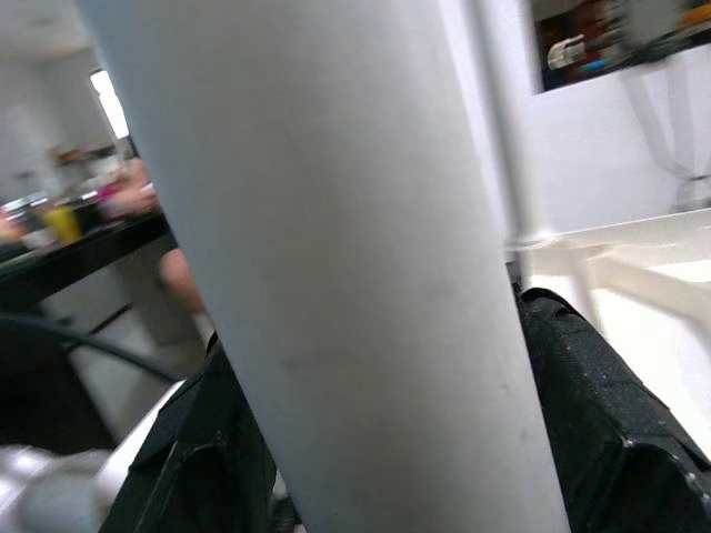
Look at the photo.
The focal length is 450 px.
### Compute the norm of the vector from the spot at (596,439) to the spot at (487,106). Measure in m.
0.427 m

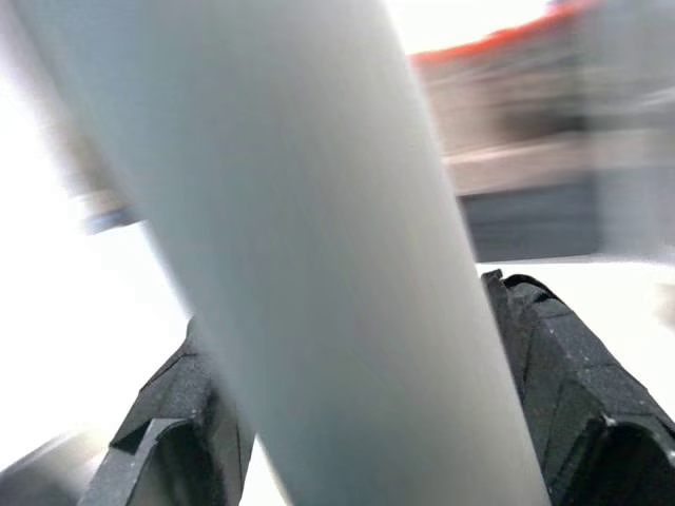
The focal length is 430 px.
### Compute the norm of the vector from the spot at (377,202) to the spot at (182,357). Measure in m.
0.042 m

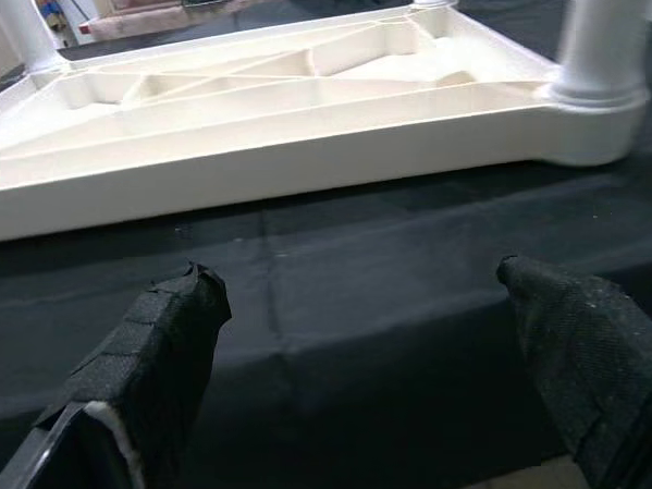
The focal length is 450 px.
### Compute the norm of the vector from the spot at (590,475) to the spot at (45,95). Measure in m.
0.517 m

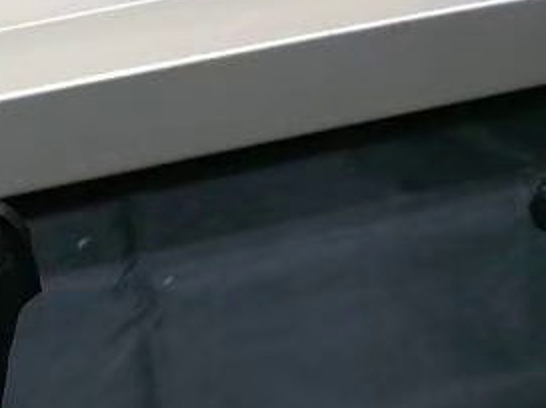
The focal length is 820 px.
### Compute the norm of the vector from the spot at (41,61) to the spot at (157,195). Measure in m.
0.054 m

